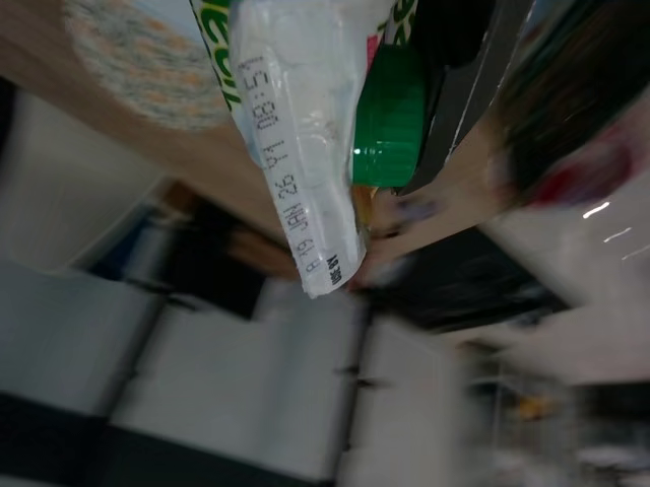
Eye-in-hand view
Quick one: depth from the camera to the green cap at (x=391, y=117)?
6.9 cm
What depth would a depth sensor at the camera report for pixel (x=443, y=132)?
8.1 cm
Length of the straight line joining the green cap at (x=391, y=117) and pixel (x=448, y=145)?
1.9 cm
